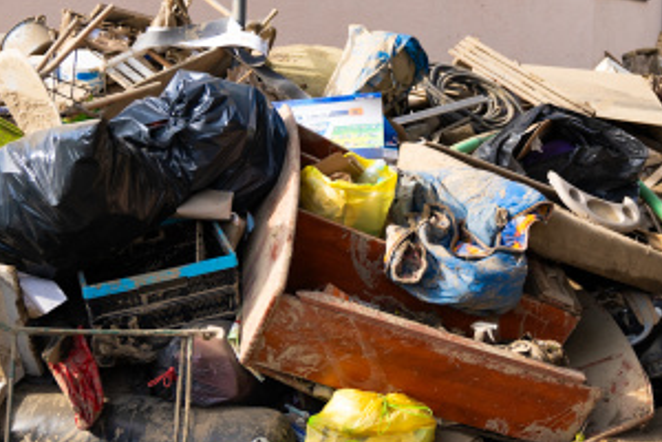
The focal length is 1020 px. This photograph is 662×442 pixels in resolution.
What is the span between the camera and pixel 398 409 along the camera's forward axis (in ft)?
11.1

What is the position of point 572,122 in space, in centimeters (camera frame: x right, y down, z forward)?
(127, -52, 530)

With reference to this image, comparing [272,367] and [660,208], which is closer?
[272,367]

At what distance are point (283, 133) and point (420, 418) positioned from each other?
122cm

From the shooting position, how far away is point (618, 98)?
6.03 meters

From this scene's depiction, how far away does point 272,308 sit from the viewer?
3321mm

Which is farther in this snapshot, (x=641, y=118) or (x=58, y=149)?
(x=641, y=118)

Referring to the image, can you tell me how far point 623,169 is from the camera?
17.3 feet

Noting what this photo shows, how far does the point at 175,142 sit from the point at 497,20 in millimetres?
7077

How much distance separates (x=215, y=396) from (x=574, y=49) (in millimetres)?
8161

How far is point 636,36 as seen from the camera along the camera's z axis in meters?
12.0

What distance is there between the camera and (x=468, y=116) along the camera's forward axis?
570 centimetres

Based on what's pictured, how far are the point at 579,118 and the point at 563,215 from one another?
144cm

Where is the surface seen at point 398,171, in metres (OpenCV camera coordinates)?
(0.29, -0.22, 4.45)

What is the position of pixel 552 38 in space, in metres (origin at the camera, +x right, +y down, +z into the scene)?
(2.32, -1.91, 10.52)

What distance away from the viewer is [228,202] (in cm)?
368

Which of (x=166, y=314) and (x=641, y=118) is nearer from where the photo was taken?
(x=166, y=314)

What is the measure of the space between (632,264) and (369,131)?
1351 millimetres

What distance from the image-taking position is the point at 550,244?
408cm

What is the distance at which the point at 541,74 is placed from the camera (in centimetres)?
611

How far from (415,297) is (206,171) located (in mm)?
888
